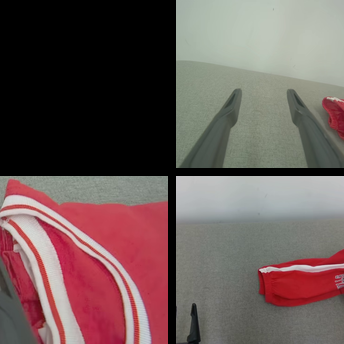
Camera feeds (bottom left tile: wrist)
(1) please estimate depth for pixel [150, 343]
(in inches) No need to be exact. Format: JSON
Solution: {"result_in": 6}
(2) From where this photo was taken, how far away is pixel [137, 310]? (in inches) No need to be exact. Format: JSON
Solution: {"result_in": 7}
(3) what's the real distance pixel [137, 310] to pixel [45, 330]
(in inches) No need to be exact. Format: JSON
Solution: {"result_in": 2}
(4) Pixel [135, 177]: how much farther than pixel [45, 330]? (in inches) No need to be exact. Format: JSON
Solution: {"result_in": 5}
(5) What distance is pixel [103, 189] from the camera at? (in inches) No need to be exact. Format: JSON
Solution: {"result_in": 10}
